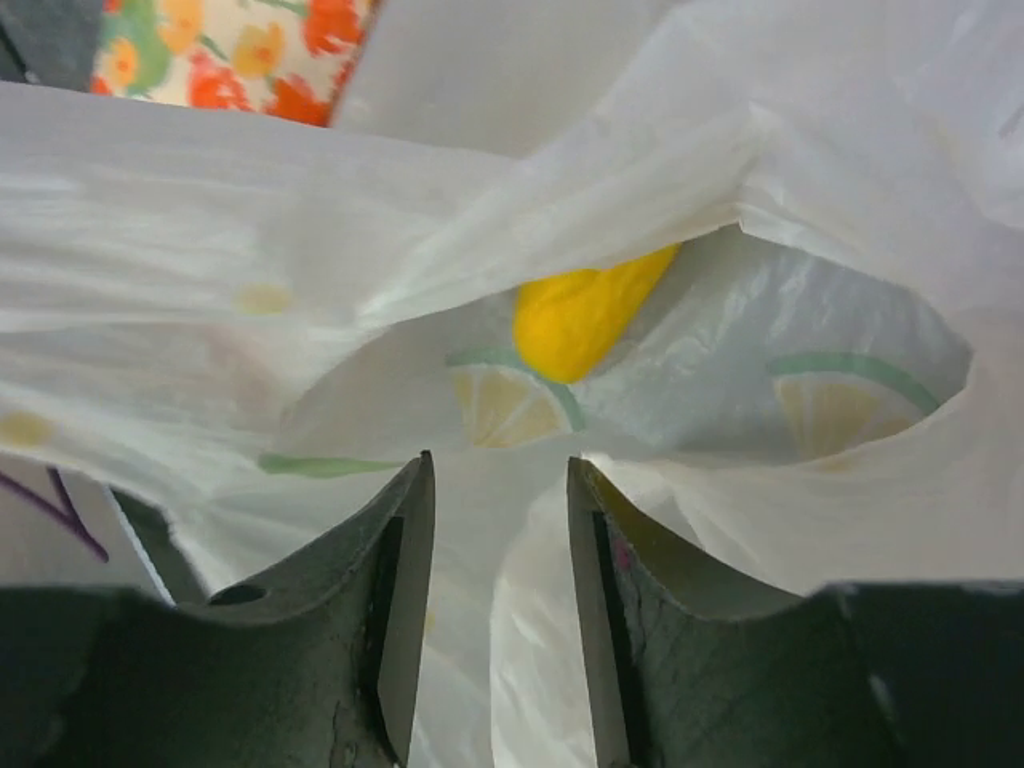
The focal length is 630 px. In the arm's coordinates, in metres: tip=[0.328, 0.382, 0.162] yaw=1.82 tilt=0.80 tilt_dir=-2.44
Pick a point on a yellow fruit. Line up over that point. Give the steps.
Yellow fruit: at (573, 316)
Spot straight below the gripper: (634, 382)
Error right in the image ≈ -0.016 m
Error up in the image ≈ 0.031 m
Image right, in the arm's axes = (cos(yaw), sin(yaw)) = (cos(1.82), sin(1.82)) = (-0.247, 0.969)
Image up, in the arm's axes = (-sin(yaw), cos(yaw)) = (-0.969, -0.247)
Move = error right · image right + error up · image up = -0.016 · (-0.247, 0.969) + 0.031 · (-0.969, -0.247) = (-0.026, -0.023) m
Goal = tip + move = (0.328, 0.382) + (-0.026, -0.023) = (0.302, 0.359) m
Length of the move = √((-0.026)² + (-0.023)²) = 0.035 m
Lined up before the move (within 0.02 m)? 0.035 ≥ 0.02, so no
